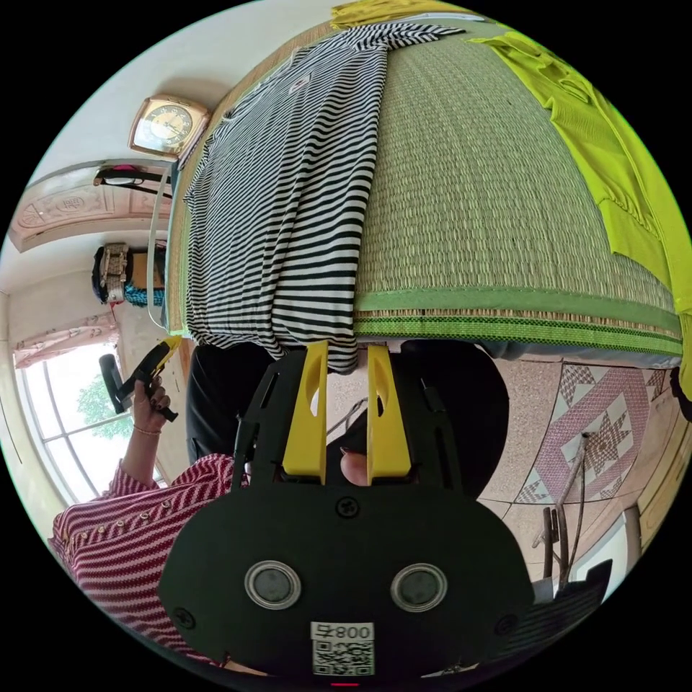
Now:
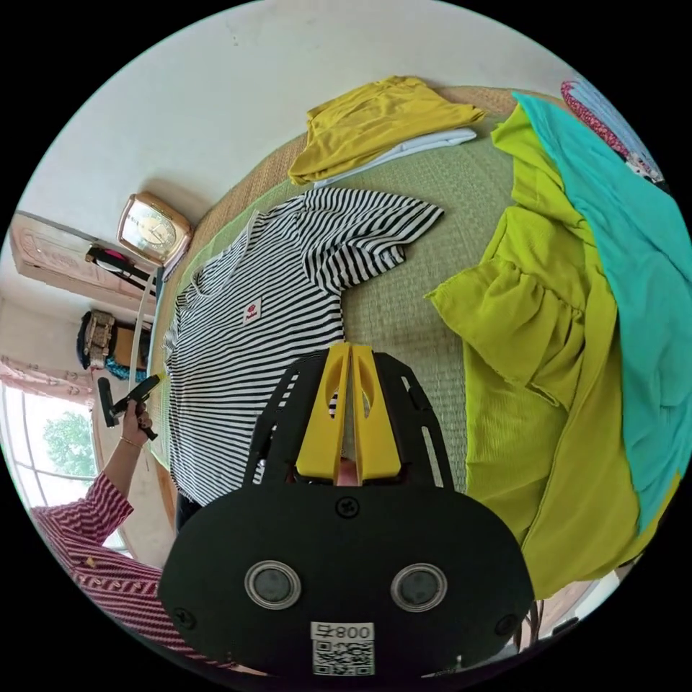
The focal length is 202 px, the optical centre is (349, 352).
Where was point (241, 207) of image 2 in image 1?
[271, 66]
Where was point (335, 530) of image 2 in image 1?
on the gripper
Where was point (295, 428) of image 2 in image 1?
on the gripper
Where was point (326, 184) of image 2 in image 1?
out of view
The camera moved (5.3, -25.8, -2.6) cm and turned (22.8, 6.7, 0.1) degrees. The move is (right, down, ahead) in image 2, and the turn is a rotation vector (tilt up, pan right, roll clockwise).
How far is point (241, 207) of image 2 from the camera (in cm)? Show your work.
In image 1: (271, 66)
Lens distortion: too large to triangulate
Depth by eye ≈ 41.7 cm
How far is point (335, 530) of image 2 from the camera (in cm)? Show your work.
In image 1: it moves with the camera, so can't triangulate
Depth by eye ≈ 3.9 cm
